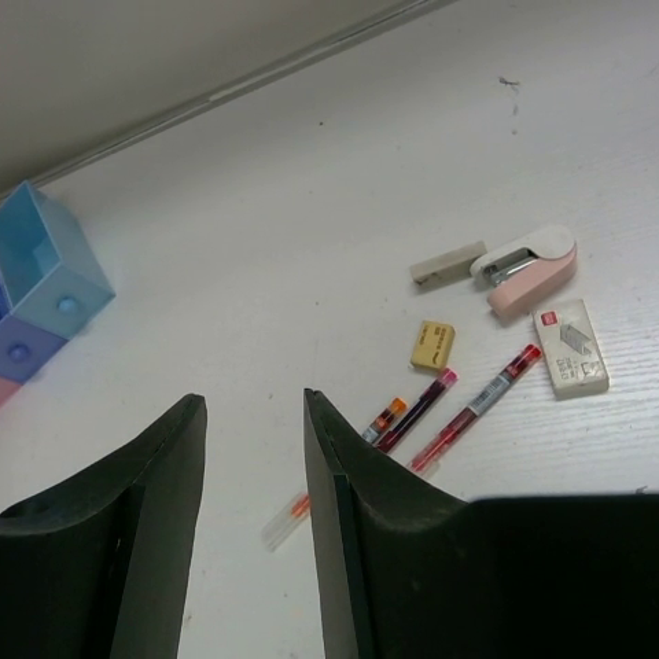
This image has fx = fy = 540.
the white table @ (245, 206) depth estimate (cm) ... 53.1
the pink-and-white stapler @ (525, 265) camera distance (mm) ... 356
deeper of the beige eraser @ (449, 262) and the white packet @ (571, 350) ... beige eraser
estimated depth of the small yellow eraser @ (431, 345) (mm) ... 376
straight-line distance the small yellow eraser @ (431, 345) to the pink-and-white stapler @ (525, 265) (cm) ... 8.0
